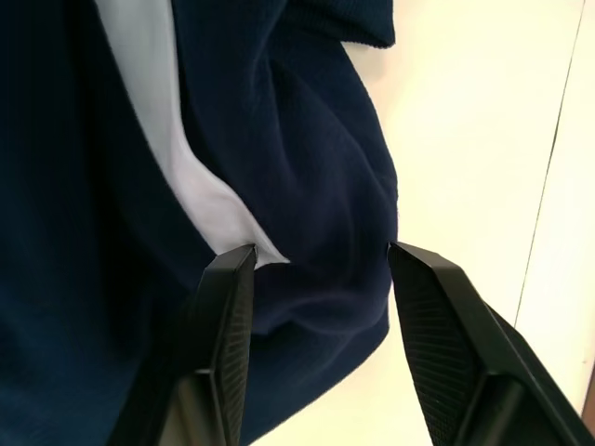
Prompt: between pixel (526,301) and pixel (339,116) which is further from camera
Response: Pixel (526,301) lies farther out.

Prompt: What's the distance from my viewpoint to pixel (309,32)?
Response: Pixel (309,32) sits about 10.0 cm away.

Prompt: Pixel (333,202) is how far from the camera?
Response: It's about 9.9 cm away.

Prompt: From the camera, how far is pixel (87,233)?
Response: It's about 8.3 cm away.

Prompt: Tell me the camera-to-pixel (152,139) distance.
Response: Maybe 8.5 cm.

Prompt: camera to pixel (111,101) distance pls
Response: Looks like 8.3 cm.

